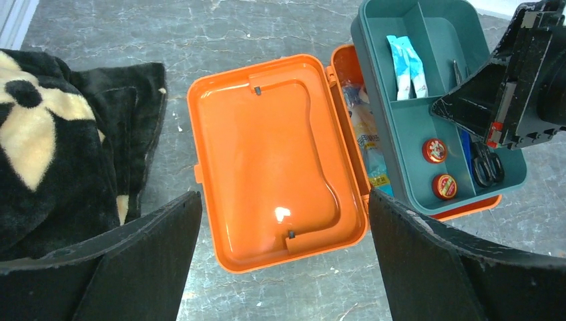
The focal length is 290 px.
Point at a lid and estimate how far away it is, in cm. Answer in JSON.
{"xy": [273, 172], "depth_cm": 32.8}
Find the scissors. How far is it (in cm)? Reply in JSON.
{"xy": [484, 160], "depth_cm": 29.3}
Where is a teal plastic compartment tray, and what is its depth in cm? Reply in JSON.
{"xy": [439, 23], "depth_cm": 33.5}
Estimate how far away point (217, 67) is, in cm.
43.6
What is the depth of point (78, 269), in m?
0.062
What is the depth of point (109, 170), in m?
0.314
